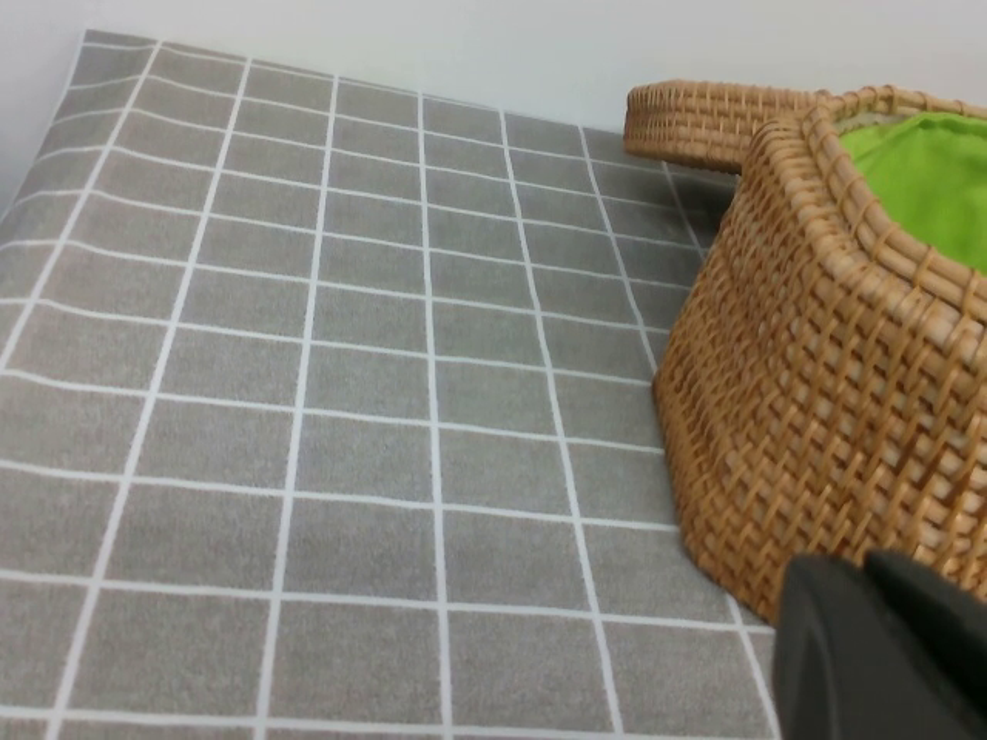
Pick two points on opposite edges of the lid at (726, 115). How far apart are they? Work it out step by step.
True span ~ 4.7 cm
Edges: (722, 171), (729, 83)
Span in the image = sqrt((729 - 722)**2 + (171 - 83)**2) = 88 px
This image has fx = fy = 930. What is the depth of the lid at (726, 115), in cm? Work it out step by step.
Distance = focal length * true span / span in the image = 930 * 4.7 / 88 = 49.7 cm
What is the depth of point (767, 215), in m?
0.36
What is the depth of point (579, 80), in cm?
67.9
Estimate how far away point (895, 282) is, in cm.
30.2
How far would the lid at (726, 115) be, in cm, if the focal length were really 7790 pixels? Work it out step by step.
Distance = focal length * true span / span in the image = 7790 * 4.7 / 88 = 416.1 cm
